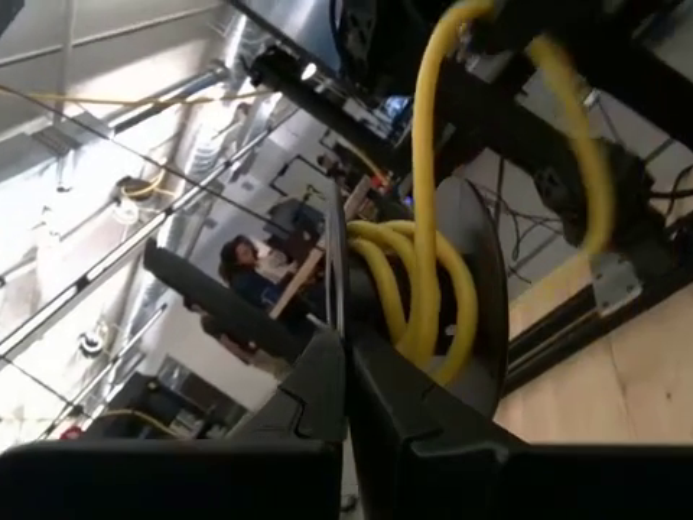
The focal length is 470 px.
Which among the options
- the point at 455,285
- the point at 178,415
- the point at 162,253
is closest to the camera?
the point at 455,285

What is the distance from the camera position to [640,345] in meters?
0.494

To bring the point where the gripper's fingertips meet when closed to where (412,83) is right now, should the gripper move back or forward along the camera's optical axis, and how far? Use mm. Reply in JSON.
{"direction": "forward", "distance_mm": 351}

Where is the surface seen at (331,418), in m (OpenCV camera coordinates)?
(-0.002, 0.021, 0.063)

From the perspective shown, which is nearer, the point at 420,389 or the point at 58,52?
the point at 420,389

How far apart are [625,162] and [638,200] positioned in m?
0.043

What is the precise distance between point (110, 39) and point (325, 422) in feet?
12.581

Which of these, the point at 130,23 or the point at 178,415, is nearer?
the point at 178,415

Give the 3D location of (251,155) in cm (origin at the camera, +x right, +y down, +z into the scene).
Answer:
(-103.9, -113.8, 502.7)

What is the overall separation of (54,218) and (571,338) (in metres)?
3.780

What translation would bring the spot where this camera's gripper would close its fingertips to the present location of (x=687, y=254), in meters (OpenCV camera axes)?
(0.330, -0.025, 0.373)

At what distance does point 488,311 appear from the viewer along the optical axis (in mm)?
133

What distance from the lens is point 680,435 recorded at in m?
0.396

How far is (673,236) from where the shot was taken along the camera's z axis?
0.502 metres

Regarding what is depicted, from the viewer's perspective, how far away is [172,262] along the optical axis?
72.61 inches

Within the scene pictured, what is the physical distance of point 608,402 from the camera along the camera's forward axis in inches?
19.01

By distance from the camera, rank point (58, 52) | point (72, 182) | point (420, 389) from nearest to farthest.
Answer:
point (420, 389) → point (58, 52) → point (72, 182)

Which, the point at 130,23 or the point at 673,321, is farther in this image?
the point at 130,23

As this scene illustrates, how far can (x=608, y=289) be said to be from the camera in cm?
54.6

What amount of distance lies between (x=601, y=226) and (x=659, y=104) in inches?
18.56

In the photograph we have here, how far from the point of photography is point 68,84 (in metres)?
3.040

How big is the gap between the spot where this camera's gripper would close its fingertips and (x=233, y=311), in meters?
1.835

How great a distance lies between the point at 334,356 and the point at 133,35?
3980mm

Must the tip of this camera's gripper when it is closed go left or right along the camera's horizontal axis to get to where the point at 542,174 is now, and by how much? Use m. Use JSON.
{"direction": "right", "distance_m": 0.191}

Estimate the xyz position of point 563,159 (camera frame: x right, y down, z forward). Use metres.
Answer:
(0.208, -0.097, 0.470)

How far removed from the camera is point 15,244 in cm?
323.4

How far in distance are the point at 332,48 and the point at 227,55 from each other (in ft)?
13.342
